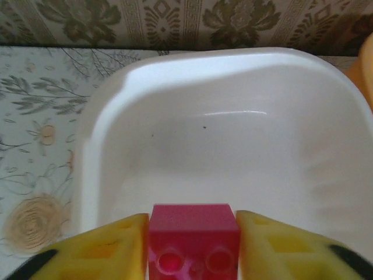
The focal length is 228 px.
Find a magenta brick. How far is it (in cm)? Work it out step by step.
Location: (193, 225)
Edge pixels: (148, 242), (239, 242)
Apparent size = 239 - 148 = 91 px
Actual size ≈ 3.1 cm
Distance from the camera = focal length × actual size / apparent size = 228 × 3.1 / 91 = 7.8 cm
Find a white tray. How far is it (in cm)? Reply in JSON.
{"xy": [233, 146], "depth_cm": 18.4}
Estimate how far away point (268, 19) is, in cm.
20.3
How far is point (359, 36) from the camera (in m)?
0.222
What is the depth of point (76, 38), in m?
0.220
